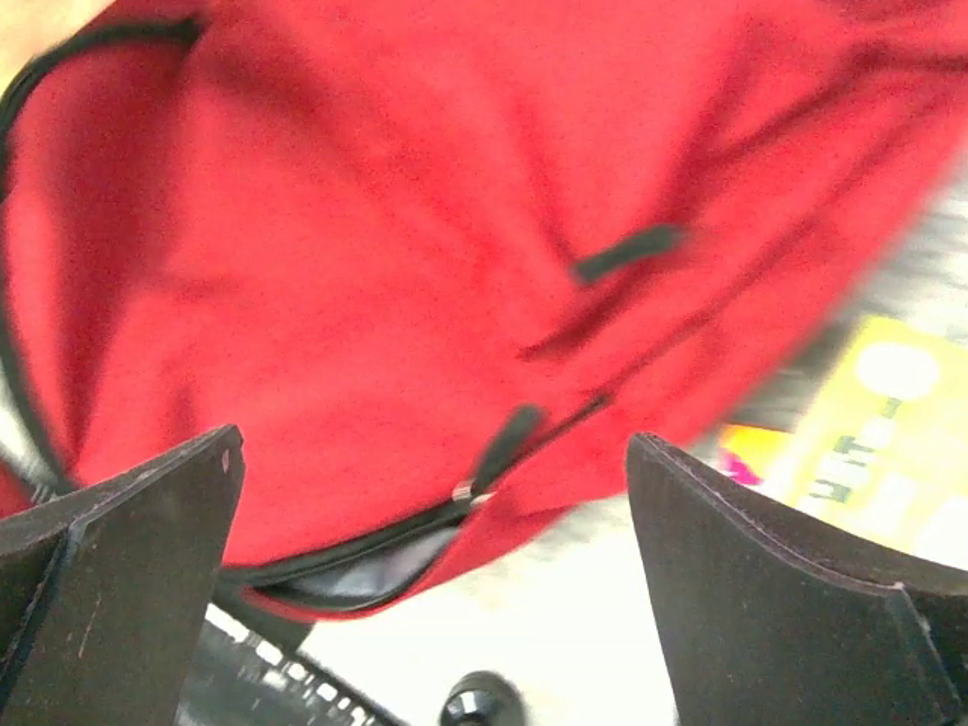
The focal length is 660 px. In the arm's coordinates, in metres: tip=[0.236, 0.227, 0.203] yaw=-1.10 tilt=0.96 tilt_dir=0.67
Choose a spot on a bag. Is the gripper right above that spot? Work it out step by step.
Bag: at (451, 238)
Spot straight below the gripper: (535, 421)
Gap right in the image: about -0.040 m
Gap up in the image: about 0.084 m
Image right, in the arm's axes = (cos(yaw), sin(yaw)) = (cos(-1.10), sin(-1.10)) = (0.454, -0.891)
Image up, in the arm's axes = (-sin(yaw), cos(yaw)) = (0.891, 0.454)
Move = gap right * image right + gap up * image up = -0.040 * (0.454, -0.891) + 0.084 * (0.891, 0.454) = (0.057, 0.074) m
Target = tip + move = (0.236, 0.227) + (0.057, 0.074) = (0.293, 0.301) m
Distance to move = sqrt(0.057^2 + 0.074^2) = 0.093 m
Lined up (within 0.02 m)? 0.093 >= 0.02, so no
